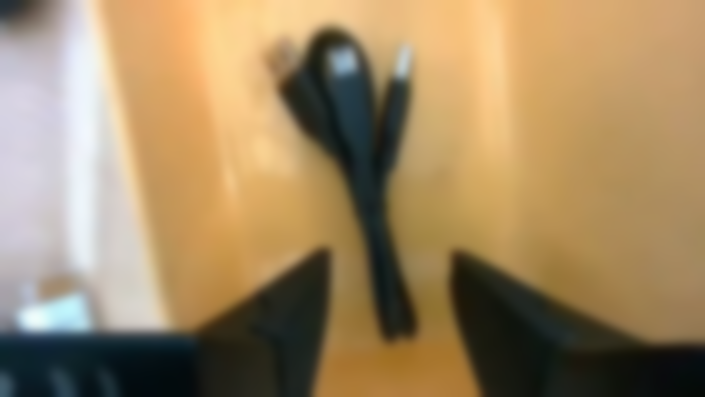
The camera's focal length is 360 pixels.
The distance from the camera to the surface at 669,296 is 10 centimeters.
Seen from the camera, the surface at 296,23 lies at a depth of 14 centimeters.
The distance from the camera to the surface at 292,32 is 14 centimeters.
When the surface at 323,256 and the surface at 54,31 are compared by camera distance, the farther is the surface at 54,31.
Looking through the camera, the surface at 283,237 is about 15 centimeters away.
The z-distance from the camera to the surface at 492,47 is 14 centimeters.
